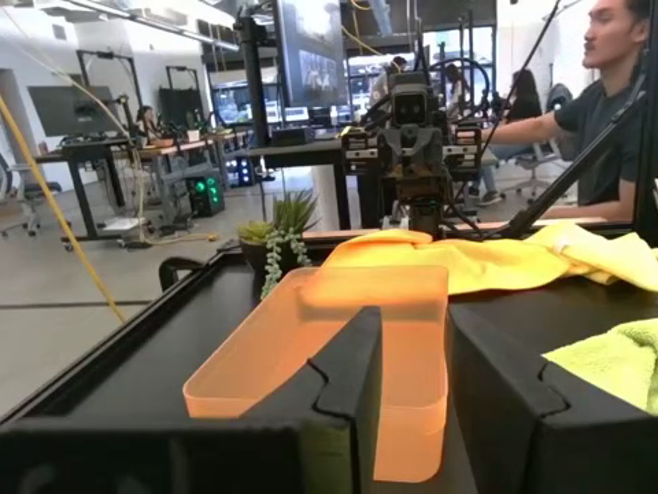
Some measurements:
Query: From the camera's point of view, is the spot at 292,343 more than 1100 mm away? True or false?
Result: False.
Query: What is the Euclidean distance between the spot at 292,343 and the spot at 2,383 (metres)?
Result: 2.33
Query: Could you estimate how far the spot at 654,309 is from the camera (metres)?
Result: 0.46
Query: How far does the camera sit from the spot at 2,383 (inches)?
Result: 87
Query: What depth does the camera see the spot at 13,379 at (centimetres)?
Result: 223
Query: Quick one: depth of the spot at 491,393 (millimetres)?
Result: 73
